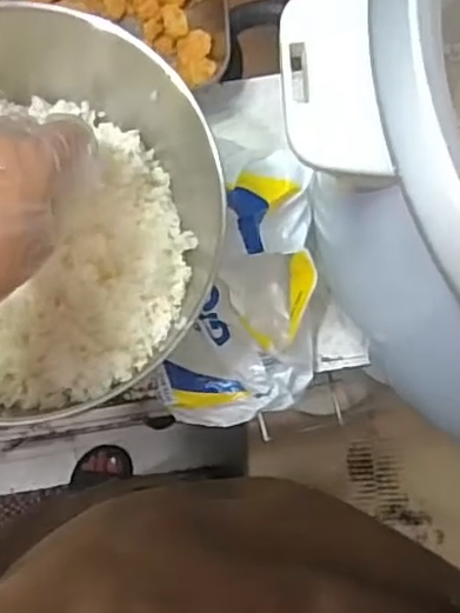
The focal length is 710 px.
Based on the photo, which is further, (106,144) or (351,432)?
(351,432)

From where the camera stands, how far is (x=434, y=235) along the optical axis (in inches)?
11.57

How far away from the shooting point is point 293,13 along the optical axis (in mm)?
341

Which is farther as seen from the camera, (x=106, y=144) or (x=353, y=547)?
(x=106, y=144)

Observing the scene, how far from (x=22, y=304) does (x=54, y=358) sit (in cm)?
3.9

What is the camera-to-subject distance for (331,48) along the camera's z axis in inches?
13.18

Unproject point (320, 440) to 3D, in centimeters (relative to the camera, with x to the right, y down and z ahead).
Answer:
(11.4, 17.8, 94.2)

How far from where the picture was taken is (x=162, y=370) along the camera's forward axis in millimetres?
525

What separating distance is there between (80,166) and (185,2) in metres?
0.278

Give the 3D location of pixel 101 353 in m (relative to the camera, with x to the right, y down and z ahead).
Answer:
(-0.081, 0.030, 0.438)

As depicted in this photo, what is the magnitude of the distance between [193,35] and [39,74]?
0.142m

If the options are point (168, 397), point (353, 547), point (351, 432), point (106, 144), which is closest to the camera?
point (353, 547)

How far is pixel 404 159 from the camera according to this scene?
29.7cm

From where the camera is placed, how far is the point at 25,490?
124.4cm

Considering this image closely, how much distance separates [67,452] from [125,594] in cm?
110.3

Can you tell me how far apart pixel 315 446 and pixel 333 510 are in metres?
0.583

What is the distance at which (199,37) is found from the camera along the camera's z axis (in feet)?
1.837

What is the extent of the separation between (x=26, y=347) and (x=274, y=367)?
172 millimetres

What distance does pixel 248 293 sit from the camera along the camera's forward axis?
0.536 meters

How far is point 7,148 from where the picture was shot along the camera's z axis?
0.997ft

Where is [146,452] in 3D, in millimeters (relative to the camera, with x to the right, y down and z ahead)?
(-156, 270, 1275)

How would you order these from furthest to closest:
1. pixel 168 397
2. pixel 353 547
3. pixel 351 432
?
pixel 351 432 > pixel 168 397 > pixel 353 547
